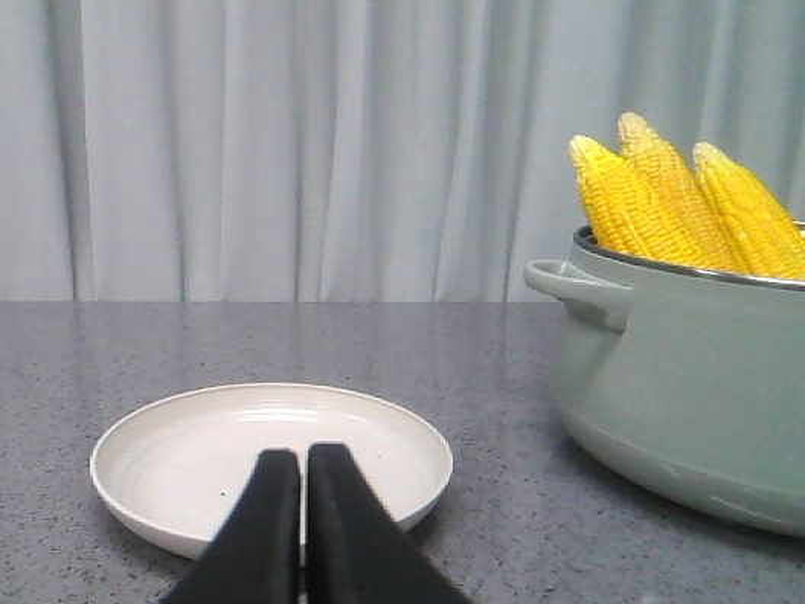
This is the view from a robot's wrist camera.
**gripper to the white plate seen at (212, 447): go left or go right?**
left

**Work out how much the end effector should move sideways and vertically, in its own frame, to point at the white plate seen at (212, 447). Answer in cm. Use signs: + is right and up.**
-5.0, -17.9

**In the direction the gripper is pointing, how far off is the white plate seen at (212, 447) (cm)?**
29.6

